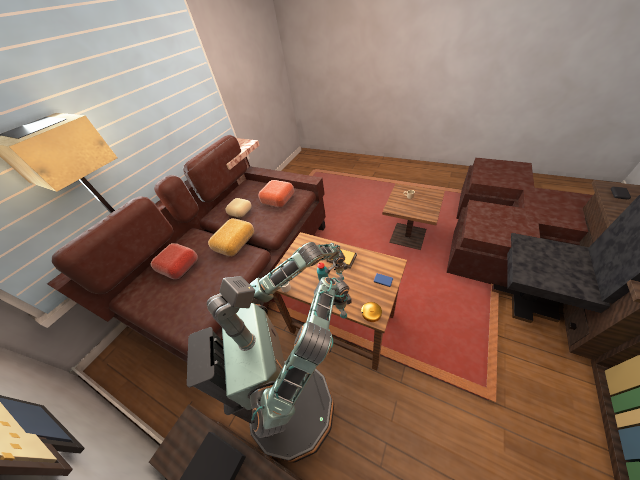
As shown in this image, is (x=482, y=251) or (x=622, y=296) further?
(x=482, y=251)

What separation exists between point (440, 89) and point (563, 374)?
3200 millimetres

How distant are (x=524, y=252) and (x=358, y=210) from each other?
1.784m

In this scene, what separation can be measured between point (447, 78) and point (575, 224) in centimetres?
217.8

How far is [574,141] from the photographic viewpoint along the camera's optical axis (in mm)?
2976

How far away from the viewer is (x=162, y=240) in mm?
2154

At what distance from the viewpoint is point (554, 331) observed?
2.002 metres

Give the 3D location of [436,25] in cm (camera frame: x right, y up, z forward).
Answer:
(129.7, 238.9, 280.3)

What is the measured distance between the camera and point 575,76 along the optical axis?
2613 millimetres

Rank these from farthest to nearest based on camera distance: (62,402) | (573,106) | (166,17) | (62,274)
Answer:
(573,106)
(166,17)
(62,274)
(62,402)

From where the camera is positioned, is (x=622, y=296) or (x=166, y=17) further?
(x=166, y=17)

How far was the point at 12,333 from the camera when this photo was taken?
5.998ft

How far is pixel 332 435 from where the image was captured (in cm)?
172.8

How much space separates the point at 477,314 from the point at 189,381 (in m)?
2.214

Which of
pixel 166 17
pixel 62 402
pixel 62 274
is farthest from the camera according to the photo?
pixel 166 17

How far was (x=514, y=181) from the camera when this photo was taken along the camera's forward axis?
8.373 feet

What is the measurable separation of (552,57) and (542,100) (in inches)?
16.35

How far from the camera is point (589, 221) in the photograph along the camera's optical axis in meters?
2.045

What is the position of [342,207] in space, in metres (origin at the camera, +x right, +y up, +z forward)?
(0.301, 0.434, 3.363)

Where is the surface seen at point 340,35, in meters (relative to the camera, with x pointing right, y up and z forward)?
(0.266, 2.649, 3.261)

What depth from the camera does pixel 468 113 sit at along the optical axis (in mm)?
3242

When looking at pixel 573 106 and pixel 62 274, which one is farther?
pixel 573 106

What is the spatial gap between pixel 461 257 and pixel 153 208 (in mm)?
2652
